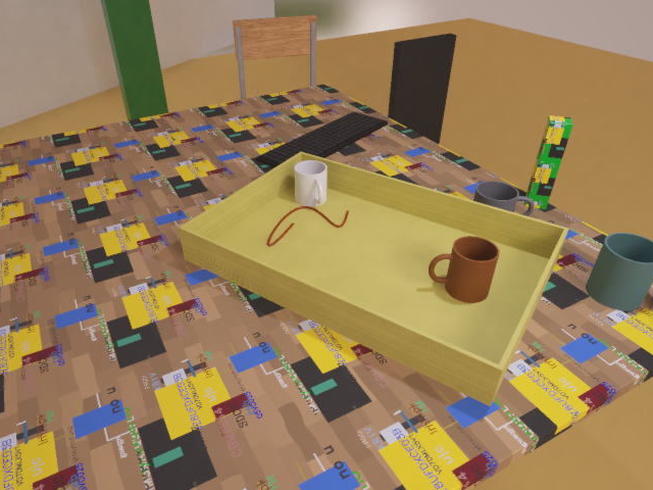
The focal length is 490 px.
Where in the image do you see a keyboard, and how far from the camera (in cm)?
(324, 139), 138.8 cm

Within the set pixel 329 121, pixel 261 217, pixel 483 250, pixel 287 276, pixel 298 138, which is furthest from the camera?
pixel 329 121

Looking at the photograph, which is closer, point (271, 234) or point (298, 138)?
point (271, 234)

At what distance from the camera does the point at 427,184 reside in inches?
47.81

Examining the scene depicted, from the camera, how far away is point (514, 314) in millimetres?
840

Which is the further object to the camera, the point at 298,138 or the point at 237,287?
the point at 298,138

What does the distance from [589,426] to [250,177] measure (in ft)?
4.18

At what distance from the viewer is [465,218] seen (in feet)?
3.36

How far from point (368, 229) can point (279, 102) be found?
2.695ft

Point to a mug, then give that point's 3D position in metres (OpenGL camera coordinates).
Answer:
(623,275), at (0.480, -0.048, -0.824)

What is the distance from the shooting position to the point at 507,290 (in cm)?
89.1

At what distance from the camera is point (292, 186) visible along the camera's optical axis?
1.19 metres

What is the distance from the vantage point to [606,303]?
2.835 ft

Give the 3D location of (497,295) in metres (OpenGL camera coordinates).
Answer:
(0.298, -0.088, -0.880)

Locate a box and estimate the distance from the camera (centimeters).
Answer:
(548,160), 106.2 centimeters

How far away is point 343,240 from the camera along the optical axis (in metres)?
1.01

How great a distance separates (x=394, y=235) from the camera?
3.369 feet

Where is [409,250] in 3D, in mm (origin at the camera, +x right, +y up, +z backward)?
(164, -11, -984)

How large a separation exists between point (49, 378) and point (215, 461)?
299 millimetres

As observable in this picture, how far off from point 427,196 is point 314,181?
9.49 inches
